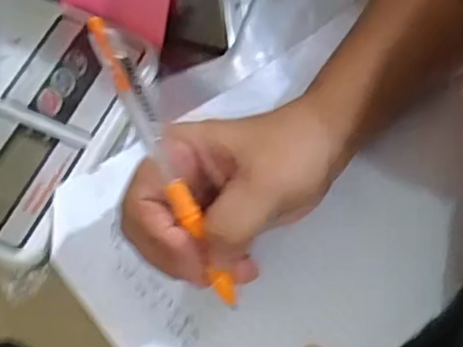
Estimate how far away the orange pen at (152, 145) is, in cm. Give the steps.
Edges: (95, 17), (231, 305)
Real size across the line of sight ~ 13.4 cm
Apparent size = sqrt((231 - 95)**2 + (305 - 17)**2) = 318 px
Focal length ~ 580 px
Depth = focal length * real size / apparent size = 580 * 13.4 / 318 = 24.4 cm
